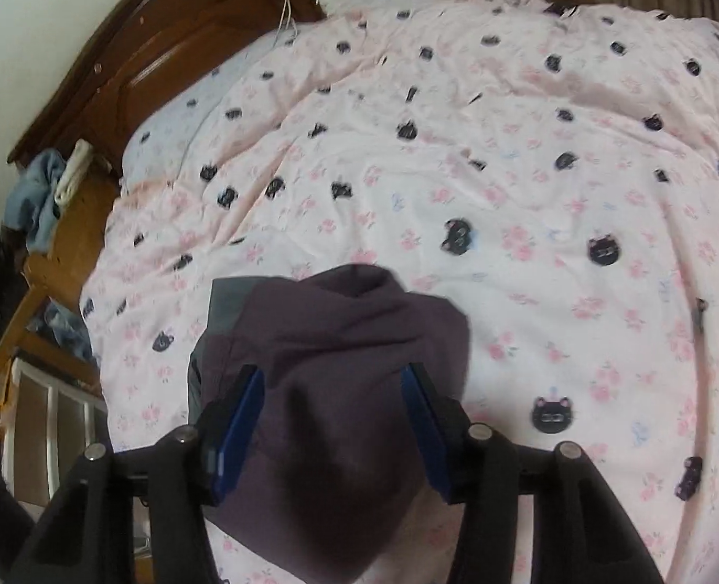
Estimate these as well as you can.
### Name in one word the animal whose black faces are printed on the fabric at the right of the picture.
Cat

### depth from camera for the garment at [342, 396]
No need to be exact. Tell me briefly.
The depth of the garment at [342, 396] is 148mm.

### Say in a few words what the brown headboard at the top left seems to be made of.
Dark polished wood

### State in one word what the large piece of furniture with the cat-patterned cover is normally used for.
Sleeping

